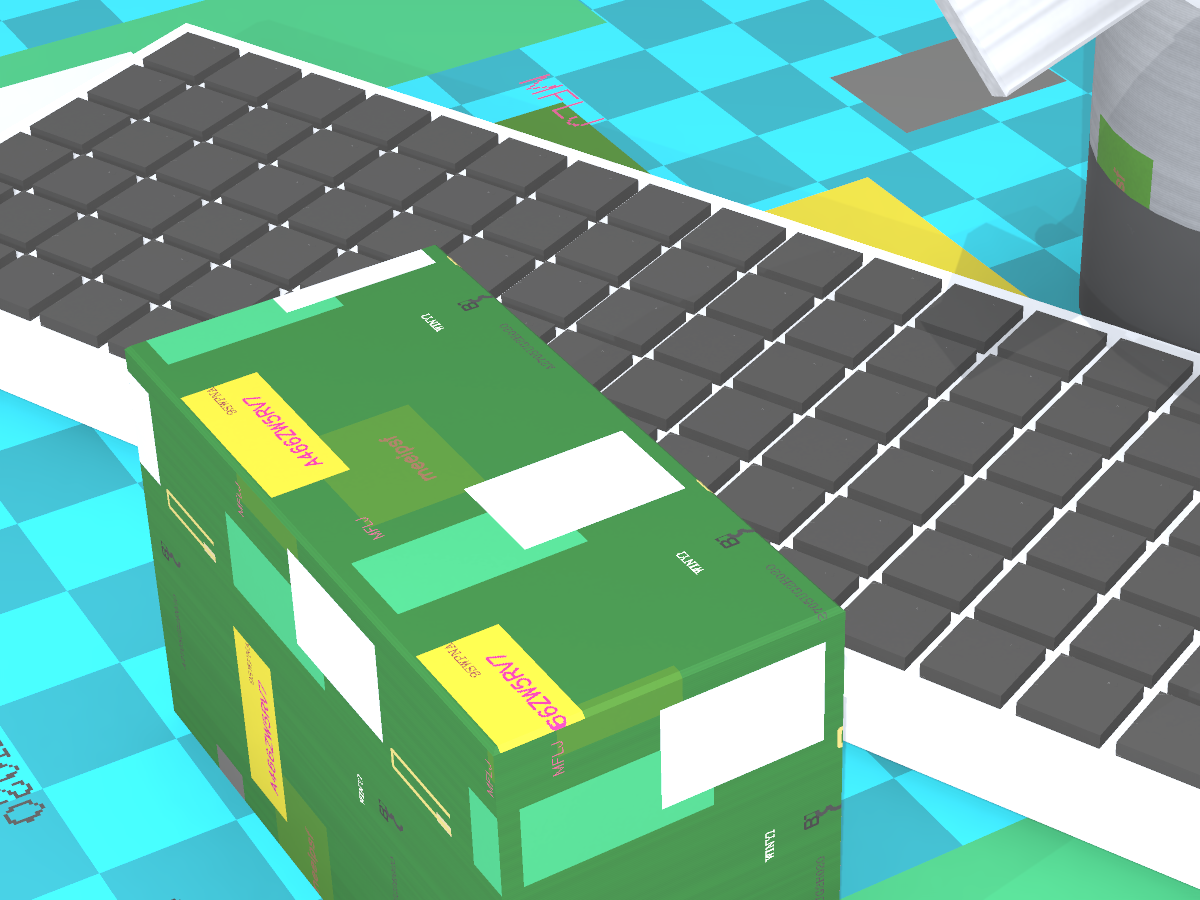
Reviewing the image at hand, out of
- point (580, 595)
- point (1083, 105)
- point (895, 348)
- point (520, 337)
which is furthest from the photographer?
point (1083, 105)

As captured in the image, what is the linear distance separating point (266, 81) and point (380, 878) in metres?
0.281

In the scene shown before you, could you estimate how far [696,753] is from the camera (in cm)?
45.8

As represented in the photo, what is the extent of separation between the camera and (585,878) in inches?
18.05

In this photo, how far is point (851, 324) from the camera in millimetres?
636

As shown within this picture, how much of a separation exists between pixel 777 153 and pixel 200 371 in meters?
0.244

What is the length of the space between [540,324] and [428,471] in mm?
153

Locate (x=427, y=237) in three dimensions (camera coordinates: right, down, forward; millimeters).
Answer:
(-37, -45, 669)

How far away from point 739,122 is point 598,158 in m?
0.053

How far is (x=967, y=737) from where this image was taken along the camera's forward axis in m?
0.537

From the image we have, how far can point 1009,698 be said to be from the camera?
1.782 ft

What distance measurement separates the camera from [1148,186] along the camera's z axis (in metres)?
0.623

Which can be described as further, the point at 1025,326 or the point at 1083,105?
the point at 1083,105

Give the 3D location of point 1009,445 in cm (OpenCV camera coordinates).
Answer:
(7.9, -0.1, 60.5)

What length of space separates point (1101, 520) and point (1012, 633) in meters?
0.038

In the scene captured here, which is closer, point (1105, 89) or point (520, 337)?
point (520, 337)

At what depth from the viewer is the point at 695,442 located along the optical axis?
1.981 ft

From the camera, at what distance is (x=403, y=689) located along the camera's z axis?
1.505 feet

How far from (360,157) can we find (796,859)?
10.38 inches

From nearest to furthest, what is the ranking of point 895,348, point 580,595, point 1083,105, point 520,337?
point 580,595 < point 520,337 < point 895,348 < point 1083,105

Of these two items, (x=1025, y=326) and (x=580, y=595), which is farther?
(x=1025, y=326)

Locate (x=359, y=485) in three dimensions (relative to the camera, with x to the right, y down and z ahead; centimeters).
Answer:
(-3.7, 0.5, 48.8)

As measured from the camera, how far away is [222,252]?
2.187ft
